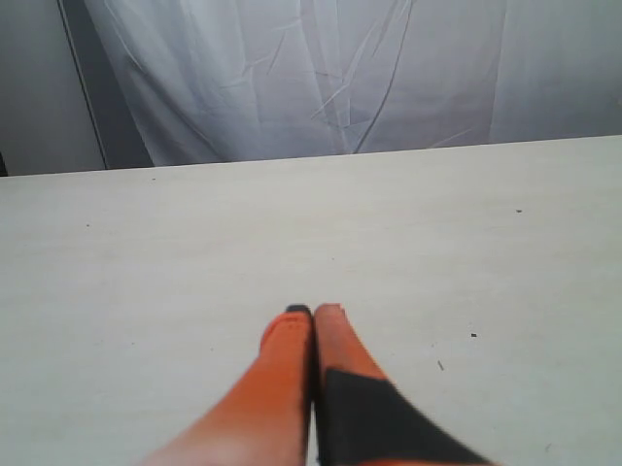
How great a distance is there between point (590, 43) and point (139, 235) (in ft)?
2.409

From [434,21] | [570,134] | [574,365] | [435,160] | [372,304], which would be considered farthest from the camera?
[570,134]

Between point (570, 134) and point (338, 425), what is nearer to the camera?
point (338, 425)

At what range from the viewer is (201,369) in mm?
362

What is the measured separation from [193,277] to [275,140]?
0.461 m

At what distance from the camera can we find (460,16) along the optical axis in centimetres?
75.9

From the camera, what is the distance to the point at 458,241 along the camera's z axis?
19.54 inches

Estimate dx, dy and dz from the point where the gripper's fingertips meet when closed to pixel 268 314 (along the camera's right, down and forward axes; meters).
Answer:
(-0.036, 0.056, 0.291)

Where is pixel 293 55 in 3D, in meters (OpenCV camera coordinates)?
(-0.026, -0.261, 0.803)

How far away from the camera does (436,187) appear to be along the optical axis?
0.605 m

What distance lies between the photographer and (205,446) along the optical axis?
0.062 m

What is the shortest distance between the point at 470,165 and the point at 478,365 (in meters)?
0.367

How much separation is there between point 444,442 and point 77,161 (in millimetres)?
1124

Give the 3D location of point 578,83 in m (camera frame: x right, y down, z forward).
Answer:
(0.444, -0.212, 0.797)

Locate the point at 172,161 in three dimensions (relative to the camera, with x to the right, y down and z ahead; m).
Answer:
(-0.274, -0.100, 0.960)

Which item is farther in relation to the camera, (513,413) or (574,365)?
(574,365)

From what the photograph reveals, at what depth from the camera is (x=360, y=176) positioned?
2.128 ft

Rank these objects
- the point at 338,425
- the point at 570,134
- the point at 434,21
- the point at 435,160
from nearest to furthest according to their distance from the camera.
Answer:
the point at 338,425 < the point at 435,160 < the point at 434,21 < the point at 570,134

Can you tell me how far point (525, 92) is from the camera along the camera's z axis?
81.1 centimetres

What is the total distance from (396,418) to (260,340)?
1.065 ft

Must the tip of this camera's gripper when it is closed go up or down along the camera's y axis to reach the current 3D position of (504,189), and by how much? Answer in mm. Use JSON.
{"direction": "up", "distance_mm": 59}

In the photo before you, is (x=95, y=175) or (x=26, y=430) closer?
(x=26, y=430)

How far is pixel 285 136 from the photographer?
34.38 inches

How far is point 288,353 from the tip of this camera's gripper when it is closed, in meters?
0.030

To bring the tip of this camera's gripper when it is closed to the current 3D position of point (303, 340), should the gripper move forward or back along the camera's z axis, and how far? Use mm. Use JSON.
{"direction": "back", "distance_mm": 24}

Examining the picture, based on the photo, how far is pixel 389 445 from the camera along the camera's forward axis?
0.208 ft

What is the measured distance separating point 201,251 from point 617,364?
1.231ft
